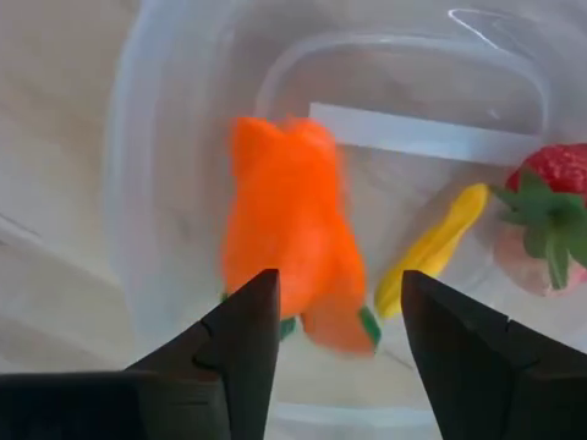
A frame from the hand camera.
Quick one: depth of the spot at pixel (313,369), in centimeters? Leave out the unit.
20.6
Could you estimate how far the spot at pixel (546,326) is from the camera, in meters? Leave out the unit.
0.195
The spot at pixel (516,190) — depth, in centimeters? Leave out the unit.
13.1
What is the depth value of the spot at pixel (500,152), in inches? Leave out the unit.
5.7
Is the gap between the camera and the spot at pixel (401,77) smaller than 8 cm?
No
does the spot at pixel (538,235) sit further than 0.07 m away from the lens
Yes
